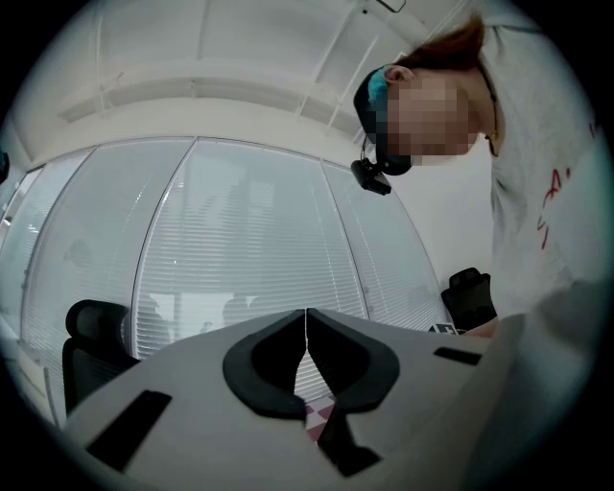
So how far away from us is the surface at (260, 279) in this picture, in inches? 23.9 inches
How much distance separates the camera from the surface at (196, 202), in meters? 0.630 meters
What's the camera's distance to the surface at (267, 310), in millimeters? 562 millimeters
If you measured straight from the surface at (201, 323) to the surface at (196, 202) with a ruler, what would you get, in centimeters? 57.7 centimeters
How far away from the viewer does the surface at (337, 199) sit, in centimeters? 107.3 centimeters
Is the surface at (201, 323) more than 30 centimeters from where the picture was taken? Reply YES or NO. YES
